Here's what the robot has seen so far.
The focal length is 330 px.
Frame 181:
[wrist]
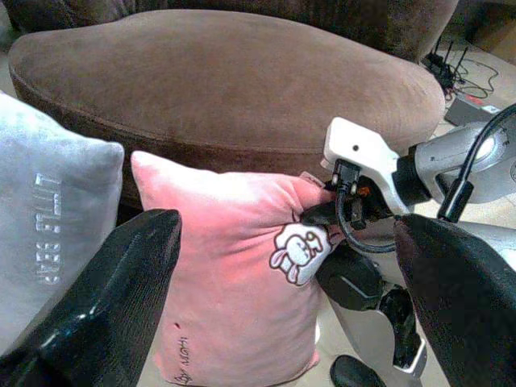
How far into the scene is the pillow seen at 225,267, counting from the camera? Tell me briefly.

Close to 38 centimeters.

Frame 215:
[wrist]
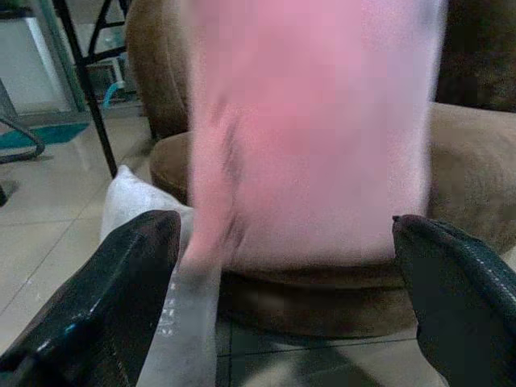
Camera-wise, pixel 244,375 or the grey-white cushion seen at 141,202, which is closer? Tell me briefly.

The grey-white cushion seen at 141,202 is closer to the camera.

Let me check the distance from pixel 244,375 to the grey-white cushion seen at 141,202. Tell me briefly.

Around 38 centimeters, point to point.

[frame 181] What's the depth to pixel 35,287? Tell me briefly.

It's roughly 38 centimeters from the lens.

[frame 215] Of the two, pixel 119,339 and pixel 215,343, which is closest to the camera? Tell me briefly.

Pixel 119,339 is the nearer one.

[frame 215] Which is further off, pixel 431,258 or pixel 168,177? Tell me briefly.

pixel 168,177

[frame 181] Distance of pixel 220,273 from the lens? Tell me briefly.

Depth: 38 centimeters.

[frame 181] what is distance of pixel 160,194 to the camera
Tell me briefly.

Its depth is about 35 centimeters.

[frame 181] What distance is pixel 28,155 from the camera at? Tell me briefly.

Somewhere near 33 centimeters.

